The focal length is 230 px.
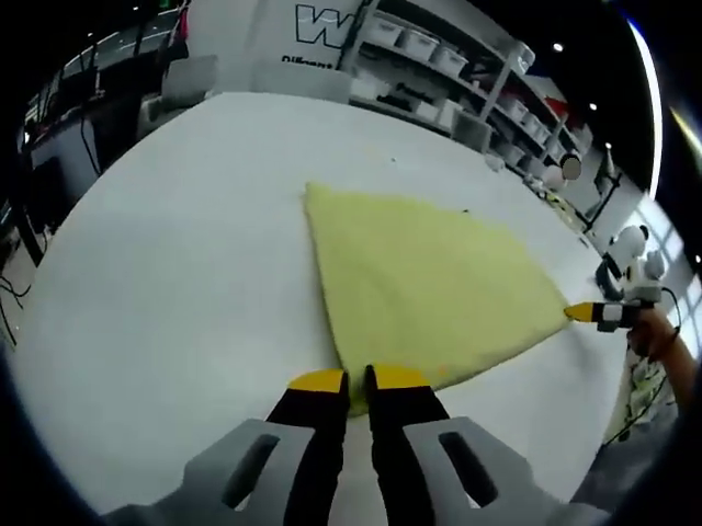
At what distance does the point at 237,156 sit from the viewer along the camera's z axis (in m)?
0.26

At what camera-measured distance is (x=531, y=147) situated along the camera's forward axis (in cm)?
253.8

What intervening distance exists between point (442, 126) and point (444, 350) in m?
2.43

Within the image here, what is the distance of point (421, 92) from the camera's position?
212.8cm

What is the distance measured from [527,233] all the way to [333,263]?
1.504ft

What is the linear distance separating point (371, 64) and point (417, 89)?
0.63 metres

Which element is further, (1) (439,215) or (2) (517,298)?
(1) (439,215)

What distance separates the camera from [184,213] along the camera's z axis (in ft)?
0.55

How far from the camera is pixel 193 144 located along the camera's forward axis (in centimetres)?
26.2

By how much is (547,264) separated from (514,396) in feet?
1.10

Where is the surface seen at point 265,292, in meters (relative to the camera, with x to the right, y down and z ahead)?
(-0.060, 0.020, 0.146)

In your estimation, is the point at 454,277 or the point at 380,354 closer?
the point at 380,354

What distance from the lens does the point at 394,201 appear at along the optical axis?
25.8 cm

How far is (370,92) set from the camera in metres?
1.60

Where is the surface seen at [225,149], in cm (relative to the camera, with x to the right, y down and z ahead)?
(-18.7, -16.2, 26.6)

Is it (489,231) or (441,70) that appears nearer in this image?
(489,231)

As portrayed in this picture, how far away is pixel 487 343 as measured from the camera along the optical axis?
0.518 ft

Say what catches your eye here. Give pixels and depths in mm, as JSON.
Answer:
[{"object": "garment", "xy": [433, 284], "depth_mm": 180}, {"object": "white worktop", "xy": [166, 274], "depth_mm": 126}]
